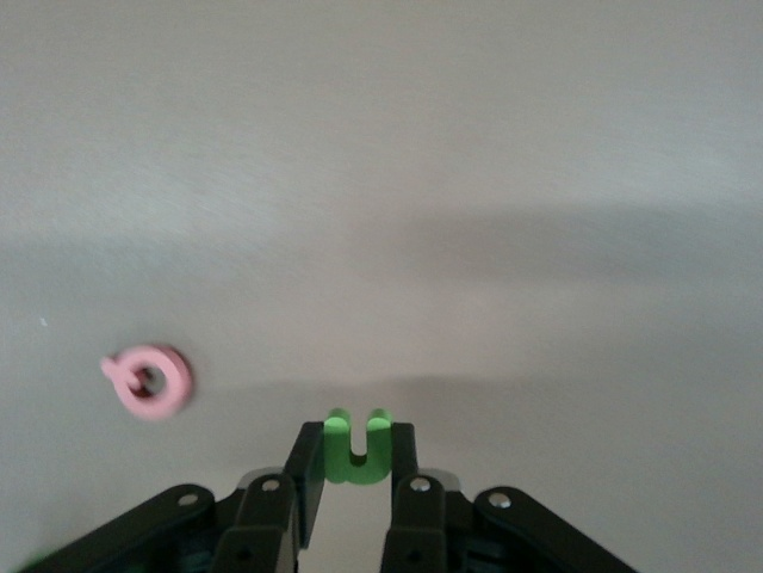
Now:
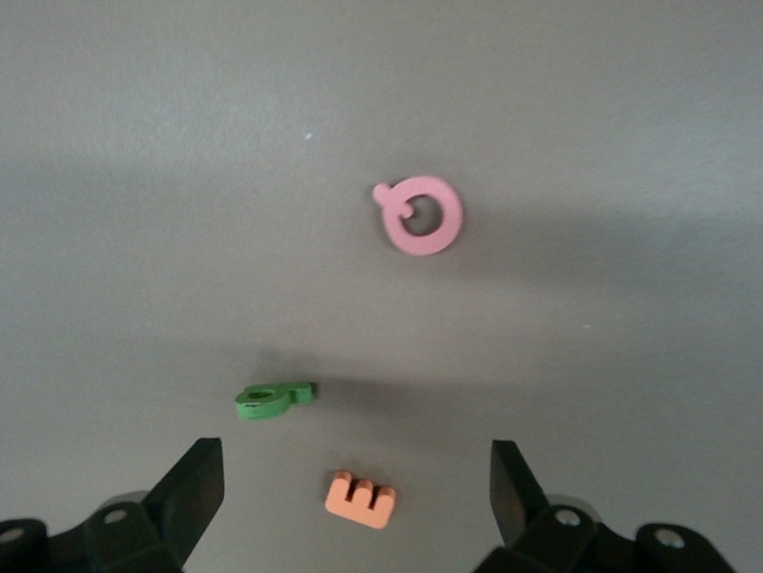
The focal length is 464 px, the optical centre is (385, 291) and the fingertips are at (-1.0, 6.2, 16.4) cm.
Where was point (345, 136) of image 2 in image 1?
[75, 318]
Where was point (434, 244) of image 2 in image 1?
[164, 409]
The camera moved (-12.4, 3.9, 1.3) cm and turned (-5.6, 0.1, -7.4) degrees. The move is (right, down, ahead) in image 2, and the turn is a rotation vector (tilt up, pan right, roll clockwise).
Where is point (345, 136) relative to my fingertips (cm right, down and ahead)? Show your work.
Match in image 1: (75, 318)
Lens distortion: small
Without the rotation = (75, 318) rotated by (5.6, -0.1, 7.4) degrees = (75, 232)
Parallax in x = 75 - 345 = -270 px
Pixels from centre = 75 - 385 = -310 px
Depth = (focal length * move right - pixels from centre * move ahead) / parallax = (464 * (-12.4) - (-310) * 1.3) / (-270) = (-5753.6 - (-403)) / (-270) = -5350.6 / (-270) = 19.8 cm
Right of the camera = (x - centre x) * depth / focal length = (345 - 385) * 19.8 / 464 = -1.7 cm
Down from the camera = (y - centre y) * depth / focal length = (136 - 291) * 19.8 / 464 = -6.6 cm
From the fingertips = (right, down, depth) - fingertips = (-1.7, -6.6, 19.8) - (-1.0, 6.2, 16.4) = (-0.7, -12.8, 3.4) cm
Would closing now pinch that exact spot? no
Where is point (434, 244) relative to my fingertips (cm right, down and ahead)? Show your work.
Match in image 1: (164, 409)
Lens distortion: small
Without the rotation = (164, 409) rotated by (5.6, -0.1, 7.4) degrees = (156, 333)
Parallax in x = 156 - 434 = -278 px
Pixels from centre = 156 - 385 = -229 px
Depth = (focal length * move right - pixels from centre * move ahead) / parallax = (464 * (-12.4) - (-229) * 1.3) / (-278) = (-5753.6 - (-297.7)) / (-278) = -5455.9 / (-278) = 19.6 cm
Right of the camera = (x - centre x) * depth / focal length = (434 - 385) * 19.6 / 464 = 2.1 cm
Down from the camera = (y - centre y) * depth / focal length = (244 - 291) * 19.6 / 464 = -2.0 cm
From the fingertips = (right, down, depth) - fingertips = (2.1, -2.0, 19.6) - (-1.0, 6.2, 16.4) = (3.1, -8.2, 3.2) cm
Would closing now pinch that exact spot? no
